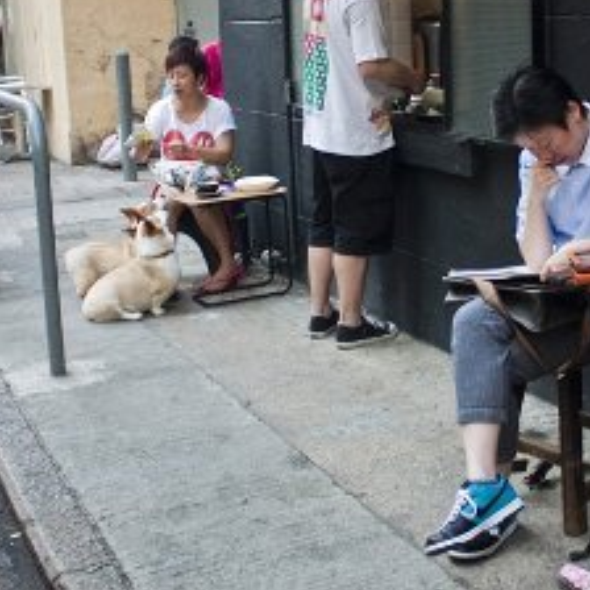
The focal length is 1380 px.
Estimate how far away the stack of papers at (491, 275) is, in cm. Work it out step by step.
Opposite edges: (443, 277), (538, 273)
True size ≈ 27.8 cm
Size in the image = √((538 - 443)² + (277 - 273)²) = 95 px
Distance = focal length · true size / size in the image = 1380 · 27.8 / 95 = 403.8 cm
